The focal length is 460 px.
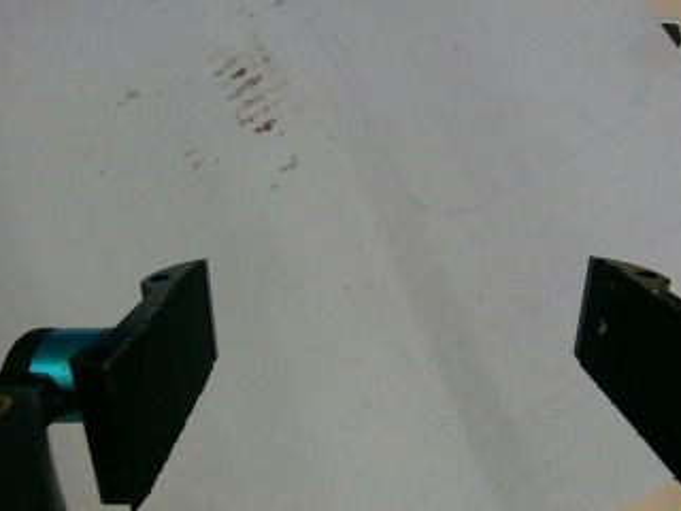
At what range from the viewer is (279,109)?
32.0 cm

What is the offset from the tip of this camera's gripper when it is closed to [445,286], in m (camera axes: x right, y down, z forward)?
(0.056, 0.013, 0.179)

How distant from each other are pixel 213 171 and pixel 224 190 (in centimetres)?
1.6

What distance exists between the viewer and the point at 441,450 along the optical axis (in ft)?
0.91

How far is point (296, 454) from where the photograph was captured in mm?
285

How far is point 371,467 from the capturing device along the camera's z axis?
0.28m

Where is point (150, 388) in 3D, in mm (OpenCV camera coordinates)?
(-30, 21, 74)

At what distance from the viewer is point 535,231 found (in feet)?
0.96

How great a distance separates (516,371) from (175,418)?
0.796ft

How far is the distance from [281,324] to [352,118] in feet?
0.48

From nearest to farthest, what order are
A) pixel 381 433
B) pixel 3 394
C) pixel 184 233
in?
pixel 3 394
pixel 381 433
pixel 184 233

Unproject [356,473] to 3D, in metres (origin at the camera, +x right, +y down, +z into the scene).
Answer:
(0.010, 0.132, 0.279)

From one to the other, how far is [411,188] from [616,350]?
223 millimetres

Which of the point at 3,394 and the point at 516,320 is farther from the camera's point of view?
the point at 516,320

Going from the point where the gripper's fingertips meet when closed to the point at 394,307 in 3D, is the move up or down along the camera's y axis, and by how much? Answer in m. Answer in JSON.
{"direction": "down", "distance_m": 0.027}

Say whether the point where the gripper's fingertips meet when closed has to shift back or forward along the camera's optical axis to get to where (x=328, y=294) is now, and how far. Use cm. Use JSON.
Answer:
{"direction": "forward", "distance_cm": 18.5}

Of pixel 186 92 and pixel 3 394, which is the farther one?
pixel 186 92

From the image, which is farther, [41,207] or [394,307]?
[41,207]

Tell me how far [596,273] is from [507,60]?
0.26 metres

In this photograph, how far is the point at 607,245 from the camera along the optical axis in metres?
0.29

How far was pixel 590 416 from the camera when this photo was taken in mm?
272

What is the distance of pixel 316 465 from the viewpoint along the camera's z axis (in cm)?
28.3

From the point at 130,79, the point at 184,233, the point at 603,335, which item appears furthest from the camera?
the point at 130,79

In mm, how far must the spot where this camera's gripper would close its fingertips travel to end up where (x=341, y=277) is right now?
187

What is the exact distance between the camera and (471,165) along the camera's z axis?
302mm

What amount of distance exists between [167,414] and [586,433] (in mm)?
271

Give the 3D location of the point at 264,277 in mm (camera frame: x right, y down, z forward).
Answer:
(-49, 15, 303)
